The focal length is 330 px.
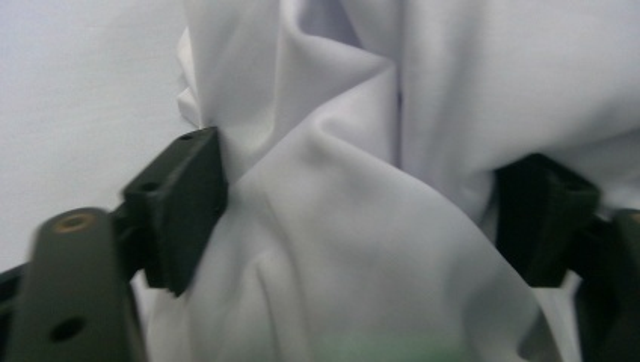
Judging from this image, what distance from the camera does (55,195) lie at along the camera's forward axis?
4.00 inches

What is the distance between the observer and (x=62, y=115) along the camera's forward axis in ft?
0.354

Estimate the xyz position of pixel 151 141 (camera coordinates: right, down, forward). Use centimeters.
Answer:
(-5.6, -1.3, 10.9)

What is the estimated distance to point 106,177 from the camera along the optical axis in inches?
4.11

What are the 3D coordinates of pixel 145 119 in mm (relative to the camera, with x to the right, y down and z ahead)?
(-59, -21, 110)

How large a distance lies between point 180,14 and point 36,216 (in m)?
0.084

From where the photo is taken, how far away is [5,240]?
97 mm

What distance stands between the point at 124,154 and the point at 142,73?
3.0cm

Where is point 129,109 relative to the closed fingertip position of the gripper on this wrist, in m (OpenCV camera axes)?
(-0.070, -0.020, 0.003)

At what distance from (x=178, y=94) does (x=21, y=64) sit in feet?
0.175

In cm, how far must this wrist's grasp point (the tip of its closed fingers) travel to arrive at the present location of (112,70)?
8.5

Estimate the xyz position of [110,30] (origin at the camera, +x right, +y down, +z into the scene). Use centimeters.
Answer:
(-7.6, -5.4, 11.7)

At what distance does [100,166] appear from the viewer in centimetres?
10.5

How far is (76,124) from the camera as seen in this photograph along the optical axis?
10.8cm

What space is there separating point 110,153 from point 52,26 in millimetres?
54

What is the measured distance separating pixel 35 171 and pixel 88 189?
1.8cm

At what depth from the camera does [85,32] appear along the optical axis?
0.381 feet

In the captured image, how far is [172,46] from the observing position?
4.65 inches

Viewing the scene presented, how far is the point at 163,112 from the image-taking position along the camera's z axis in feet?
0.366
